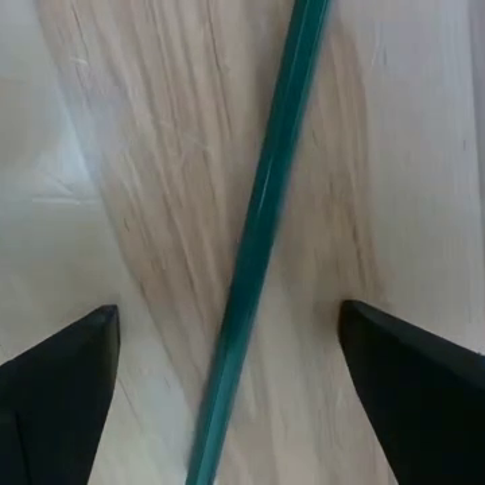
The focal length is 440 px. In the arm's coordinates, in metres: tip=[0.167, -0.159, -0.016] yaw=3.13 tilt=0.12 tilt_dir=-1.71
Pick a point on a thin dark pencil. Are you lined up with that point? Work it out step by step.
Thin dark pencil: at (271, 214)
Going straight down, the gripper lands at: (228, 323)
Gap right in the image ≈ 0.009 m
Gap up in the image ≈ 0.028 m
Image right, in the arm's axes = (cos(yaw), sin(yaw)) = (cos(3.13), sin(3.13)) = (-1.000, 0.012)
Image up, in the arm's axes = (-sin(yaw), cos(yaw)) = (-0.012, -1.000)
Move = gap right · image right + gap up · image up = 0.009 · (-1.000, 0.012) + 0.028 · (-0.012, -1.000) = (-0.009, -0.028) m
Target = tip + move = (0.167, -0.159) + (-0.009, -0.028) = (0.158, -0.187) m
Length of the move = √((-0.009)² + (-0.028)²) = 0.029 m
Lined up (within 0.02 m)? 0.029 ≥ 0.02, so no
